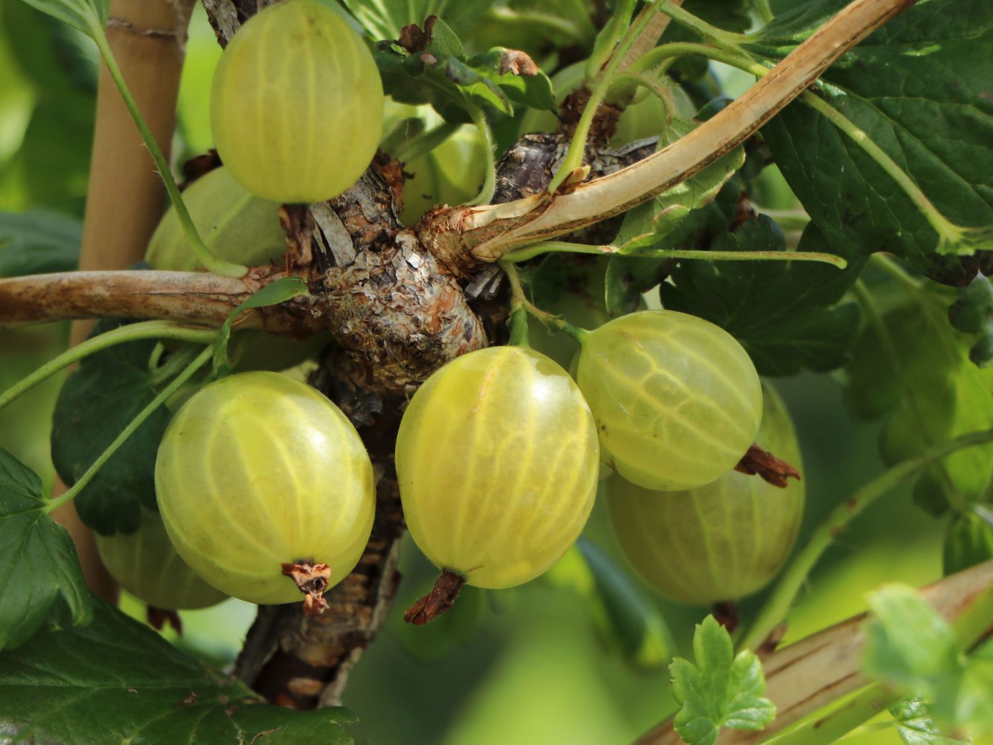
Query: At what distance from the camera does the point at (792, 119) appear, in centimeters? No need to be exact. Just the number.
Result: 15
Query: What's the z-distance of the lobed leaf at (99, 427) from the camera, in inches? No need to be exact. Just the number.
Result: 6
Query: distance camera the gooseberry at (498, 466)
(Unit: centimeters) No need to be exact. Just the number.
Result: 13
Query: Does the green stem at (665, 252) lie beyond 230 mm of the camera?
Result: No.
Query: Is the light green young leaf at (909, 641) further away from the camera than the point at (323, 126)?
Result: No.
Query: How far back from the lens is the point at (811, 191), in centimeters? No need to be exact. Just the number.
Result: 15
